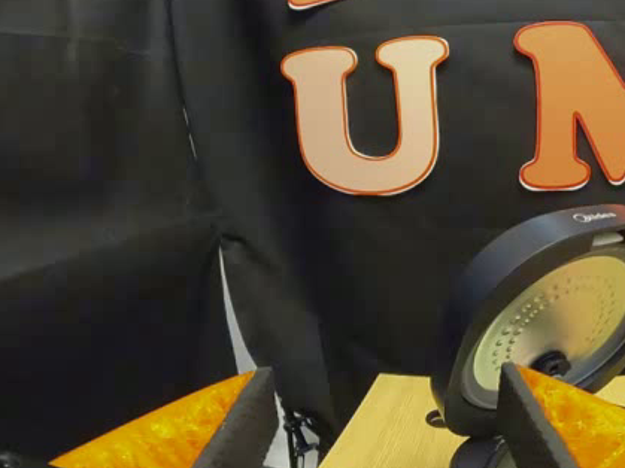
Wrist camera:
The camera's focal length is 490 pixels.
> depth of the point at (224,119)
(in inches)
35.6 in
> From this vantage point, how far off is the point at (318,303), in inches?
40.1 in
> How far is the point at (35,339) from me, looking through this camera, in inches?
22.4 in
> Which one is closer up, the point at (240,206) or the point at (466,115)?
the point at (466,115)
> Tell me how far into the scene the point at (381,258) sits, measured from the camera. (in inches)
34.5 in
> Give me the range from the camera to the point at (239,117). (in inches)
35.5 in
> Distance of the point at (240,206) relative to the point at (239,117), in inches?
8.0 in
